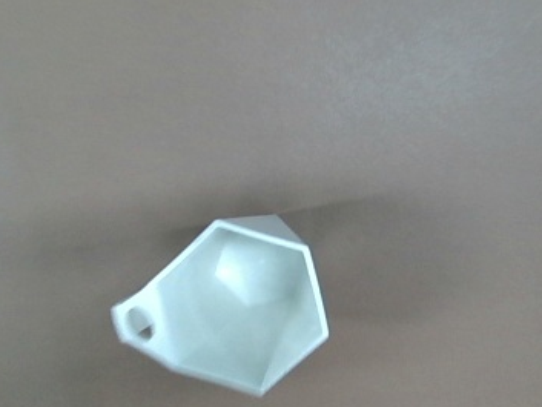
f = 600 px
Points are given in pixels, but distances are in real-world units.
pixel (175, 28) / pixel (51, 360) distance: 0.23 m
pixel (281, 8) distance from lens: 0.35 m
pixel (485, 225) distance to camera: 0.35 m
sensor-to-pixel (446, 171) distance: 0.35 m
